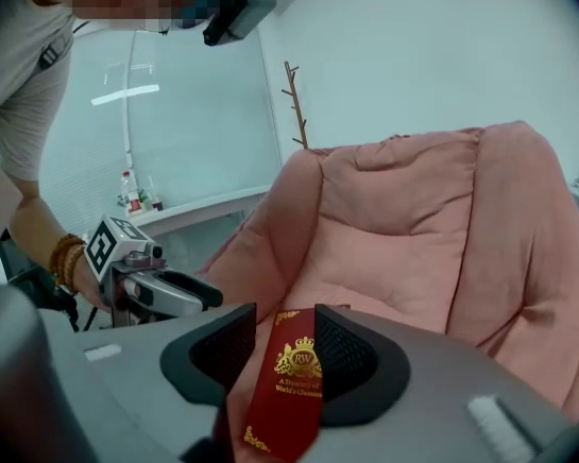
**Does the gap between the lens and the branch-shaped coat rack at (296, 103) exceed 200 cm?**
No

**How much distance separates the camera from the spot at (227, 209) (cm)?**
56.8 cm

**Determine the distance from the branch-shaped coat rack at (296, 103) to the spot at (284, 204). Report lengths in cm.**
114.5 cm

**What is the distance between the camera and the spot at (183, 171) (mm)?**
974 mm

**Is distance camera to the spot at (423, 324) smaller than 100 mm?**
No

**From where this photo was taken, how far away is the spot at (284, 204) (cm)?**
44.4 cm

